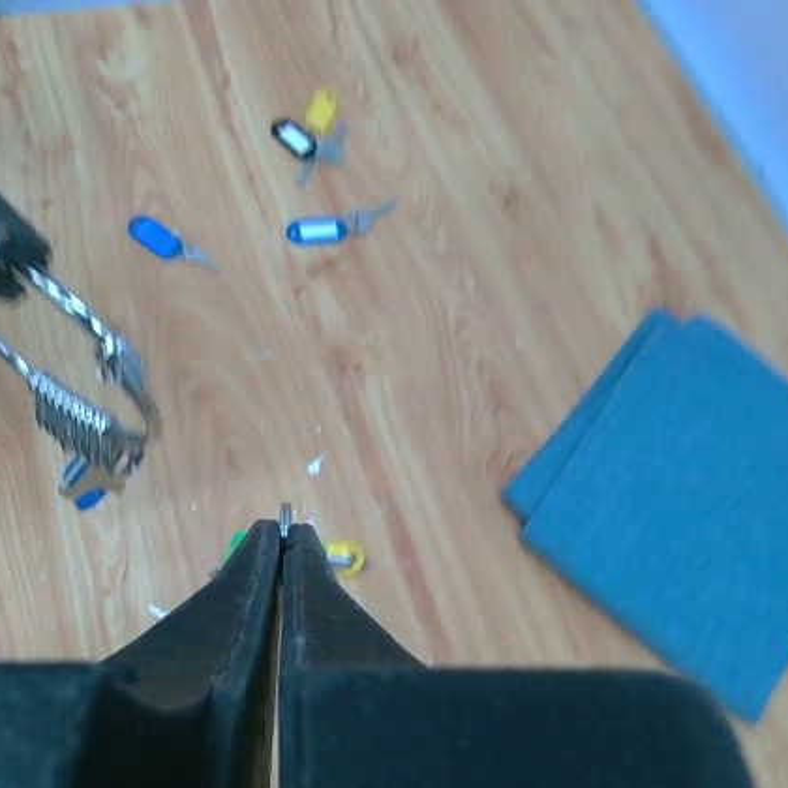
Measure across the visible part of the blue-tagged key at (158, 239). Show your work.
True size ≈ 6.4 cm
Endpoints: (129, 221), (198, 263)
Size in pixels = √((198 - 129)² + (263 - 221)²) = 81 px
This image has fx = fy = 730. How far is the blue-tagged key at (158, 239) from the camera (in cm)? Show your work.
Depth = focal length · true size / size in pixels = 730 · 6.4 / 81 = 57.7 cm
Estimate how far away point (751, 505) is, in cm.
51.3
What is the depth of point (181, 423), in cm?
50.7
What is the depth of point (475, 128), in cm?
65.4
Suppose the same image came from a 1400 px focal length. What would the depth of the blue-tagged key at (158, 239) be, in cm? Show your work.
Depth = focal length · true size / size in pixels = 1400 · 6.4 / 81 = 110.6 cm
